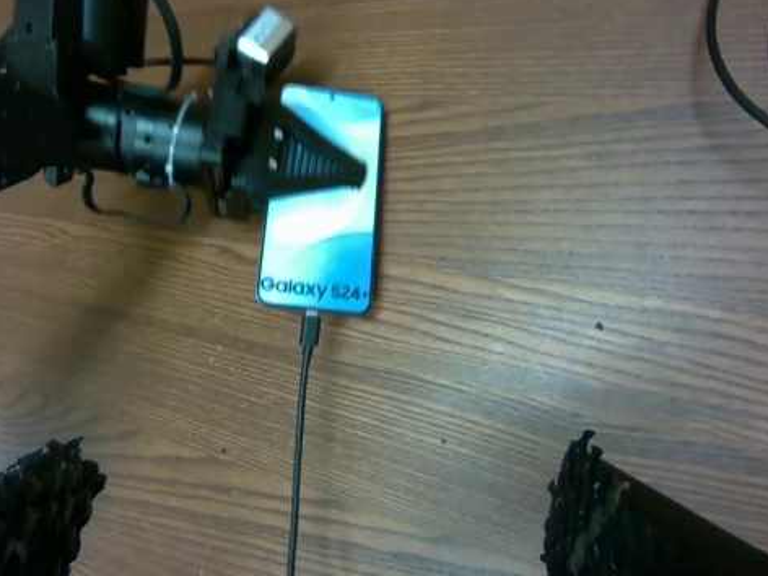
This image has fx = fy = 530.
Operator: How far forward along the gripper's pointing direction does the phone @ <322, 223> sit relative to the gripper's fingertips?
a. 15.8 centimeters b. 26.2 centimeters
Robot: b
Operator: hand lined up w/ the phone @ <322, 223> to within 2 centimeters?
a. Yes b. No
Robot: b
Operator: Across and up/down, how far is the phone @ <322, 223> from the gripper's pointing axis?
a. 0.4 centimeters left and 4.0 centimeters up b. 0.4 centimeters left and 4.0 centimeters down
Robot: b
